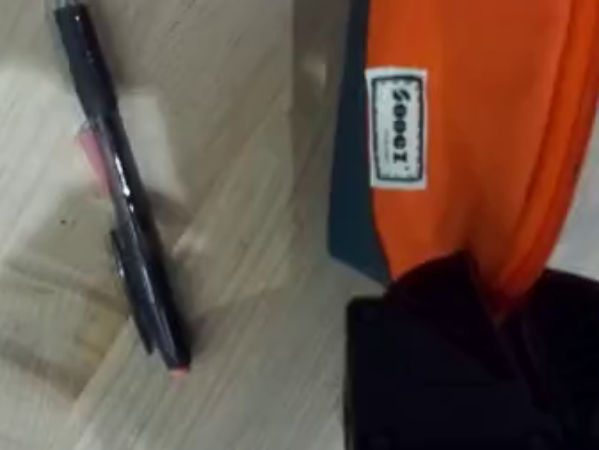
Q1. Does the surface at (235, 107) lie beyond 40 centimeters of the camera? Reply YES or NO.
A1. NO

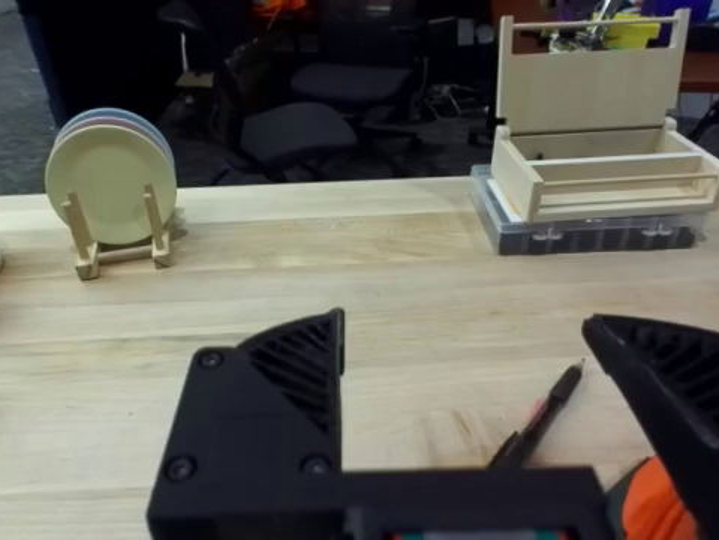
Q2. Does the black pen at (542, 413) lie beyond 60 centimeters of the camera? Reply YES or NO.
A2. NO

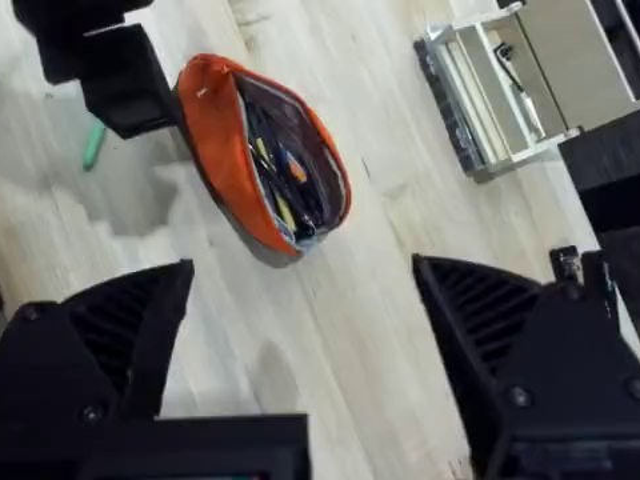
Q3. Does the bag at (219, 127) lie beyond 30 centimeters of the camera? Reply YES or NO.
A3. YES

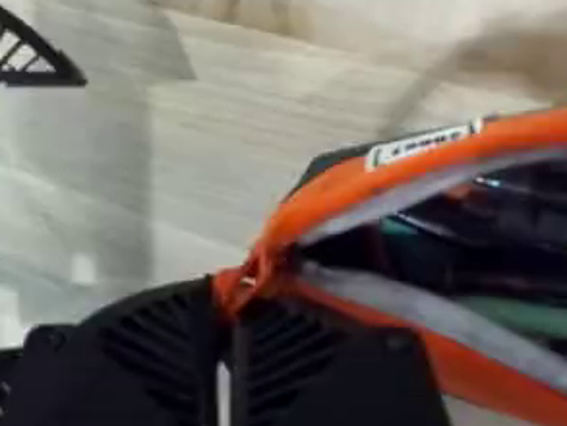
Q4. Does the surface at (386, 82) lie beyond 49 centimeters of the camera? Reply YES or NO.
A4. NO

